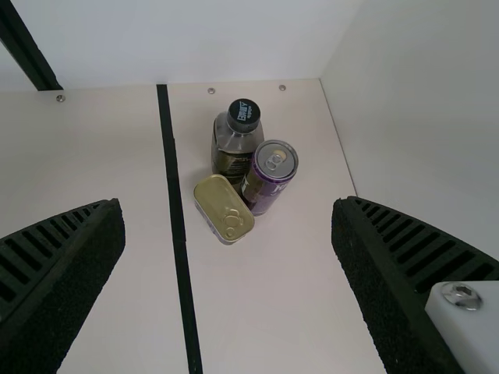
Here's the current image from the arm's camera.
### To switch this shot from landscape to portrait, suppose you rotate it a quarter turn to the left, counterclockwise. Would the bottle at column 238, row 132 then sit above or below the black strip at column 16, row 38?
Above.

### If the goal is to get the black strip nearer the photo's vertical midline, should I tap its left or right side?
Left.

